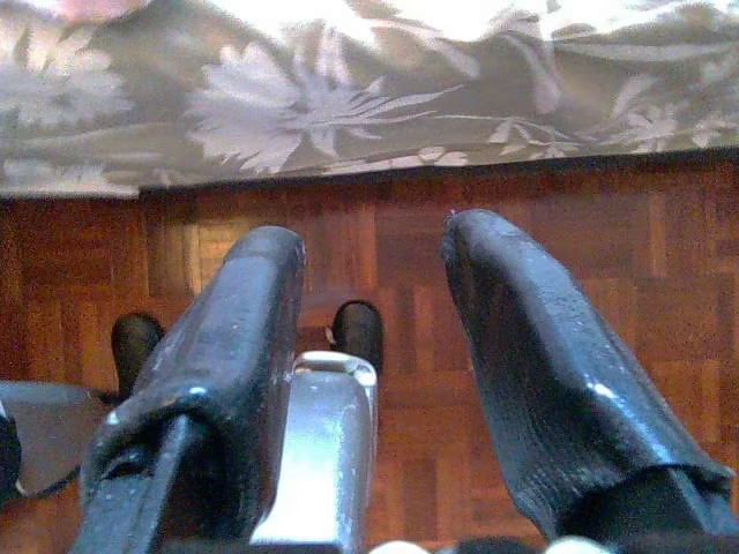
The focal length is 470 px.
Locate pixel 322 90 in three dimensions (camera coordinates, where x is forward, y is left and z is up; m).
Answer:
(0.344, 0.031, 0.136)

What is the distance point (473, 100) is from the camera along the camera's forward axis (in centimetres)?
38.1

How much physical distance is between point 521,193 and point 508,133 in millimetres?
253

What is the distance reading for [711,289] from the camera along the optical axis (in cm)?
69.5

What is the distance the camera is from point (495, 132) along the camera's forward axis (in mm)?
446

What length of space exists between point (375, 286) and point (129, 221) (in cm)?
37.2

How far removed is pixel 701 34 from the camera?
335 mm

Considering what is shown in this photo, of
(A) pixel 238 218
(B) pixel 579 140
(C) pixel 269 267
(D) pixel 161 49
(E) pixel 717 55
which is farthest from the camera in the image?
(A) pixel 238 218

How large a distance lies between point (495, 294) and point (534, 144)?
1.527 feet

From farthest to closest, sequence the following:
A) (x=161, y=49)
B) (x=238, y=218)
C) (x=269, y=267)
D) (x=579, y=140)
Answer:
(x=238, y=218)
(x=579, y=140)
(x=161, y=49)
(x=269, y=267)

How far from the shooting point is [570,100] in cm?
39.6

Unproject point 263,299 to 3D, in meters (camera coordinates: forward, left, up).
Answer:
(0.066, 0.014, -0.004)

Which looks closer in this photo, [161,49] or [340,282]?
[161,49]

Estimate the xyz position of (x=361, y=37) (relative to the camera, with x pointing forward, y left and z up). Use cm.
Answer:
(29.9, 0.1, 15.3)

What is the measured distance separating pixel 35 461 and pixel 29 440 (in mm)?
19

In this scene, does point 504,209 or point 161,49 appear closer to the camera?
point 161,49

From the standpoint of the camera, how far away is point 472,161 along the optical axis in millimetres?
520

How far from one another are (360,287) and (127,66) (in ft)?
1.471

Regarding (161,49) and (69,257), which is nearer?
(161,49)

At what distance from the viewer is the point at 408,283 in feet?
2.265

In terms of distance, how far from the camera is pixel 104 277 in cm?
67.9

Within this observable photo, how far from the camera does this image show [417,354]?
69.8 centimetres

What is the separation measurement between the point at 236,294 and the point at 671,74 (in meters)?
0.446
